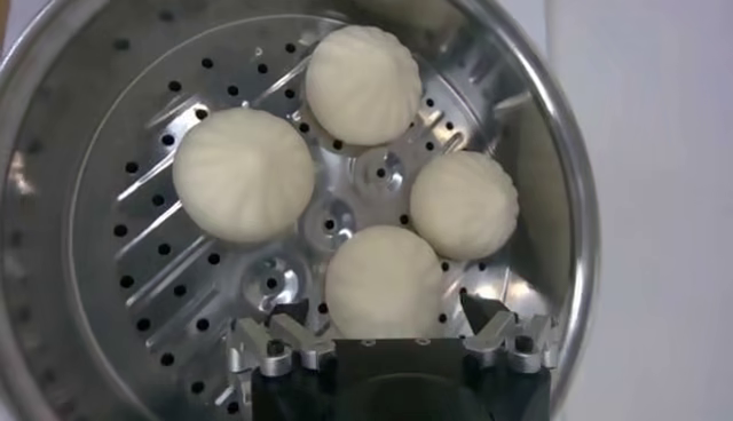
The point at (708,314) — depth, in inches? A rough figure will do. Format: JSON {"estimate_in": 15}
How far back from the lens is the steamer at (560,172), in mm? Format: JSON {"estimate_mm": 248}
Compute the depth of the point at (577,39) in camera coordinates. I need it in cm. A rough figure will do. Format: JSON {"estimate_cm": 50}
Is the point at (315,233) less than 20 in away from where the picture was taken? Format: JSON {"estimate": true}
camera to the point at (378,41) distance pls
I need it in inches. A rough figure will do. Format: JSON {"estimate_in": 9}
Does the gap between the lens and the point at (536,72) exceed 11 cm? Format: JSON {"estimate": true}
